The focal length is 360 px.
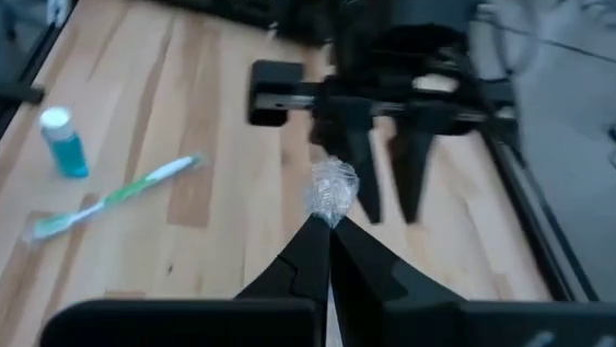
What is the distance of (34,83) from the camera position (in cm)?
43.0

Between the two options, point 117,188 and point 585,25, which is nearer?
point 117,188

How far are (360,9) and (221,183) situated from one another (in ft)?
0.923

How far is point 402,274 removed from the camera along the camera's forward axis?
0.068 meters

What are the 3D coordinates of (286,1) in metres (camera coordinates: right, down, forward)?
(-0.041, -0.320, 0.655)

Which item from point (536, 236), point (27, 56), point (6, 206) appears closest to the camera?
point (6, 206)

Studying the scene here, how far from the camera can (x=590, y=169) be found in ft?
8.535

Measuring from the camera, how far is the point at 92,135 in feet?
1.373

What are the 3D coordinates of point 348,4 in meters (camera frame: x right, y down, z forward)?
(0.028, -0.118, 0.247)

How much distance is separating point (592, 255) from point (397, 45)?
8.183 feet

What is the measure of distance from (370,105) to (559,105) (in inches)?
137.55

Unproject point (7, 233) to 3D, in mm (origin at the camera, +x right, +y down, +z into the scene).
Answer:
(-290, 58, 330)

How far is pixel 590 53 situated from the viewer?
391.3 cm

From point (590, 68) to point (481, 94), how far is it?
454.0cm

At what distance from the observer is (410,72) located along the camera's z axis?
238 millimetres

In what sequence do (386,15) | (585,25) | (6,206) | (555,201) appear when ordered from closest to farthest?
(386,15) → (6,206) → (555,201) → (585,25)

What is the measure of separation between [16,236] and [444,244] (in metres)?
0.509

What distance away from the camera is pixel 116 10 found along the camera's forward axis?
553 mm

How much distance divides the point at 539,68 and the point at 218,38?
11.808 ft

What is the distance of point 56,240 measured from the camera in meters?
0.342

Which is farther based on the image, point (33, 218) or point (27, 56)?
point (27, 56)

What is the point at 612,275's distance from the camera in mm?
2048

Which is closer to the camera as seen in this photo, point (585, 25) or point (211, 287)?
point (211, 287)
